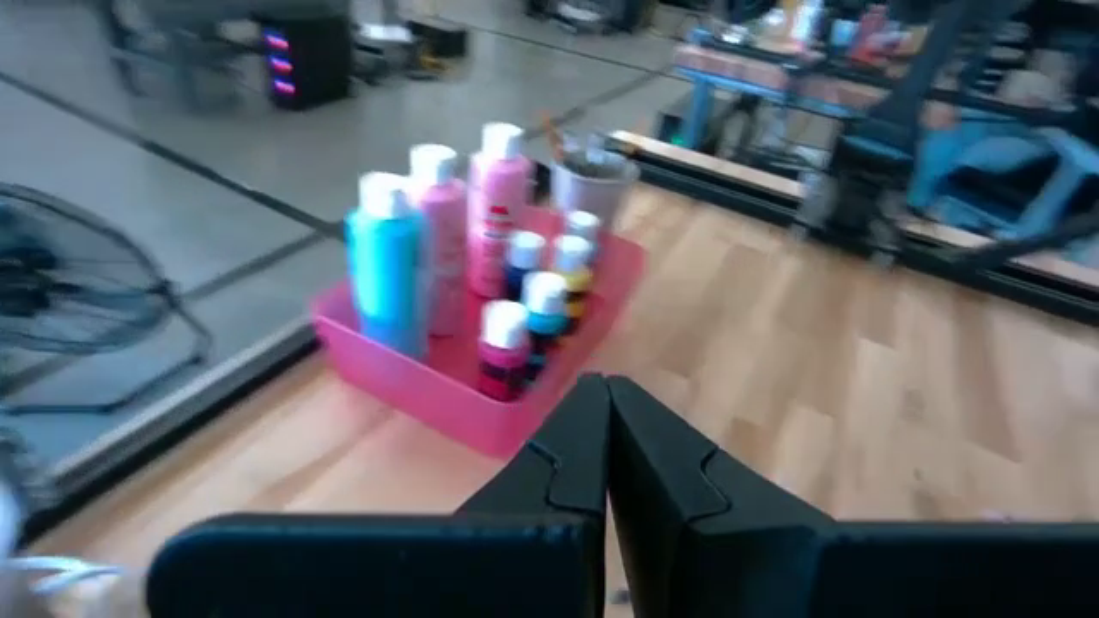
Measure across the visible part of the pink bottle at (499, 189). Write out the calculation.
Actual span ~ 16.3 cm
Opposite edges: (490, 297), (505, 125)
Span in the image = sqrt((505 - 490)**2 + (297 - 125)**2) = 173 px
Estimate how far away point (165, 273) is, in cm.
190.4
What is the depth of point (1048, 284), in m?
0.684
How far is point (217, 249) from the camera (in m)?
2.053
